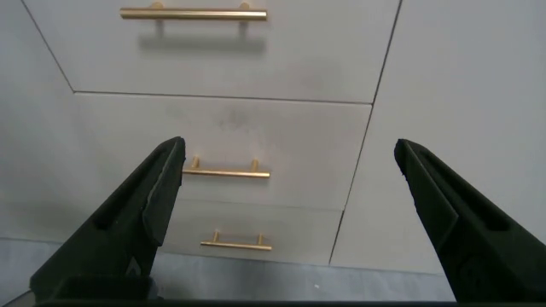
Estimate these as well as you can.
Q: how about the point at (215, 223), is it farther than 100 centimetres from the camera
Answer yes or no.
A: no
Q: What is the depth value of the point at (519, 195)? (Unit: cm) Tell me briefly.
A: The camera sees the point at (519, 195) at a depth of 50.6 centimetres.
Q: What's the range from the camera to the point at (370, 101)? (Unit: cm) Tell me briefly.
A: The point at (370, 101) lies at roughly 37.2 centimetres from the camera.
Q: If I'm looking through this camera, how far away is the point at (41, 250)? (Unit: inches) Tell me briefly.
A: The point at (41, 250) appears at a camera distance of 31.9 inches.
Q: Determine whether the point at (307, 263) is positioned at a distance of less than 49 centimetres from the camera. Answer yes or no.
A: no
